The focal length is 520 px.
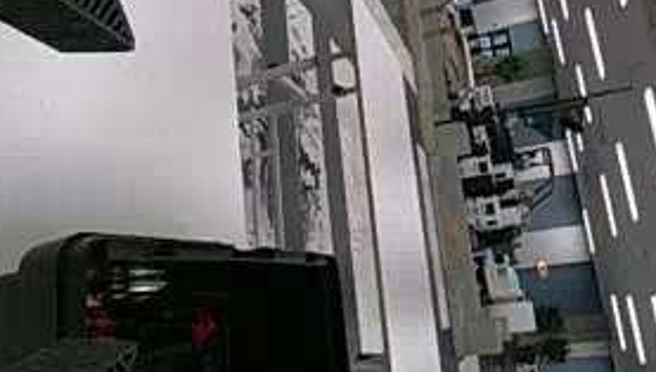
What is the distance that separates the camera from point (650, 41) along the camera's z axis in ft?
17.184

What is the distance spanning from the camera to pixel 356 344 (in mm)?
3131

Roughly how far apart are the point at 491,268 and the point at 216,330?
835.5cm

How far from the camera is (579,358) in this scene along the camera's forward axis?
9.680m

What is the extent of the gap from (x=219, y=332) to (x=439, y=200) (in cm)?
641.1

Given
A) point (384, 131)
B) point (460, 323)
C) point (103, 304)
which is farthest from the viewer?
point (460, 323)

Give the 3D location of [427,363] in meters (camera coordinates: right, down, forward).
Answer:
(0.304, 0.545, 1.569)

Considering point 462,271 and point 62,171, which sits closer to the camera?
point 62,171

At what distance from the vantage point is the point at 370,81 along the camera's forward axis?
1504 millimetres

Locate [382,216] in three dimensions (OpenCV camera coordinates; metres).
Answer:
(0.146, 0.083, 1.387)

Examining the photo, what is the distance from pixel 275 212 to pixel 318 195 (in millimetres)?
633

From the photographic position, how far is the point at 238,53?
233.4 centimetres

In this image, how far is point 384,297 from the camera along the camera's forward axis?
4.171 feet

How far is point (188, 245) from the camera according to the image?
13.33 inches

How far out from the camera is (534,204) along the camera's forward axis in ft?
31.412

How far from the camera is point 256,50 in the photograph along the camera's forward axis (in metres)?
2.515

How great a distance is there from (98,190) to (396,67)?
159.4 centimetres

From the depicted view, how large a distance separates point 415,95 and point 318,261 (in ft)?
20.169

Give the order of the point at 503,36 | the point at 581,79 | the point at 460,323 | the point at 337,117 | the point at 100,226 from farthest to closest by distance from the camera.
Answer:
the point at 503,36
the point at 581,79
the point at 460,323
the point at 337,117
the point at 100,226

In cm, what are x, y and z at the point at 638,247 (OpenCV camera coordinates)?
(428.6, 85.4, 710.3)

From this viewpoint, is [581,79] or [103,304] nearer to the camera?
[103,304]

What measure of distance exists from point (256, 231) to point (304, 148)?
2.675 feet

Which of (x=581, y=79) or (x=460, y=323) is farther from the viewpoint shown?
(x=581, y=79)
